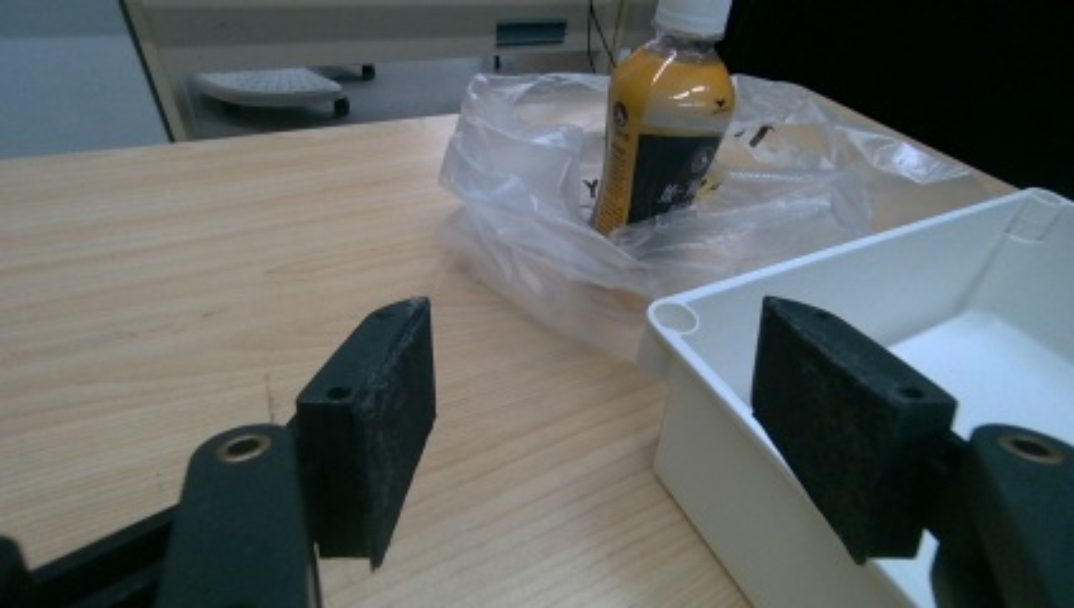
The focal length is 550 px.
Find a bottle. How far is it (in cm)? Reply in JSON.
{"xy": [672, 89], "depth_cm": 23.4}
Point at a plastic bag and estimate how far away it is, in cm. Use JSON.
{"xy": [827, 145], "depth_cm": 37.7}
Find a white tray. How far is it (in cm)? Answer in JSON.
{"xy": [953, 285], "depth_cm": 32.3}
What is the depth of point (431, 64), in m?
2.233
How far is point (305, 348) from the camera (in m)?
0.274
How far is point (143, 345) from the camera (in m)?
0.265
